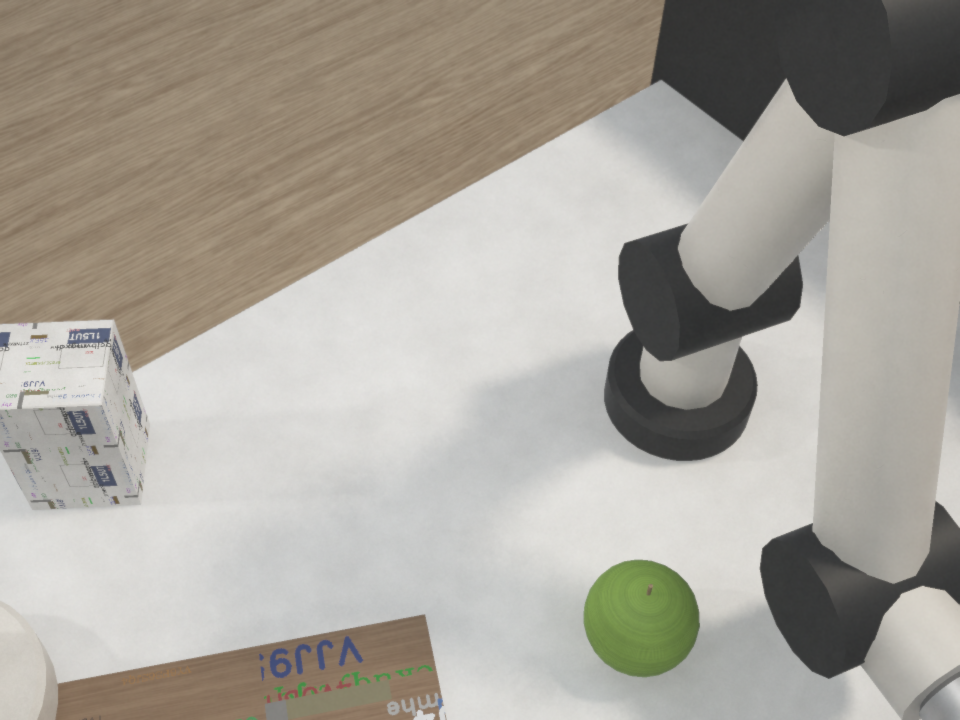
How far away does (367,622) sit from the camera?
29.62 inches

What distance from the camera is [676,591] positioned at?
0.704m

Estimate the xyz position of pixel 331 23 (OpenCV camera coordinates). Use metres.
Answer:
(-0.320, -0.726, 2.598)

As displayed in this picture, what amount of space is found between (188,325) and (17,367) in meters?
1.388

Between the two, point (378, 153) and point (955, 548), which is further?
point (378, 153)

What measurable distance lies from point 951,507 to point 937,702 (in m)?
0.239

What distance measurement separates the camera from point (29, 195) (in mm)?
2267

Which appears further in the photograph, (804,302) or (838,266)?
(804,302)

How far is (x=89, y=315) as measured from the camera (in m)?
2.096

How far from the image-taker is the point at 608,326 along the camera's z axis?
0.901 metres

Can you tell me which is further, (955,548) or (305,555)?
(305,555)

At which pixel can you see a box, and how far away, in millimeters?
(71, 415), 713 millimeters

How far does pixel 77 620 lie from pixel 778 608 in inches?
16.73

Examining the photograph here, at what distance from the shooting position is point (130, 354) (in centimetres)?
204.7

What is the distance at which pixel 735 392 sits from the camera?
0.823m

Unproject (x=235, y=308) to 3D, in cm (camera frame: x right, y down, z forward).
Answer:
(-42.9, -9.0, 211.3)

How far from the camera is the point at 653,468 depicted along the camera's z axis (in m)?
0.826

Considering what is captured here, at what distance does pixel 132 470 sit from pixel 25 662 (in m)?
0.138
